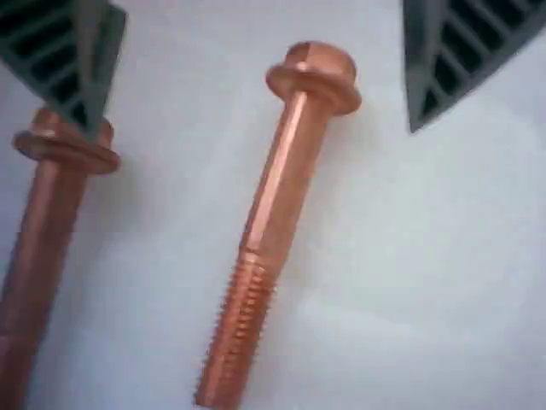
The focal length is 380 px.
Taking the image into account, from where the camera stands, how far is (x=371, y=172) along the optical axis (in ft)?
0.614

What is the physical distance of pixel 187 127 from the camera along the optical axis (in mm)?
183

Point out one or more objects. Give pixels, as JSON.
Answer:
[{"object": "bolt", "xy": [281, 213]}]

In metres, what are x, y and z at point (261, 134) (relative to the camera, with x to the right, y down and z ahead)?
(-0.005, -0.034, 0.183)

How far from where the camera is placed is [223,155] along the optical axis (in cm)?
18.7

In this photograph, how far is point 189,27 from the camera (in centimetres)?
17.2

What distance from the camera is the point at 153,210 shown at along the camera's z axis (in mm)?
193

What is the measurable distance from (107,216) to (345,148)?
0.122 meters

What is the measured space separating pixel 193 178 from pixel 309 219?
0.061 metres

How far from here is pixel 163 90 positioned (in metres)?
0.179

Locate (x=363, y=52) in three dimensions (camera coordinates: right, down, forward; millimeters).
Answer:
(41, -68, 173)

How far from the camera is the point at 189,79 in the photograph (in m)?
0.178

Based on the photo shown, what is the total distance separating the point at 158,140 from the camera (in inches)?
7.26

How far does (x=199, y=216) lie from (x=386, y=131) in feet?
0.331

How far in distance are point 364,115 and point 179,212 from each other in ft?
0.334
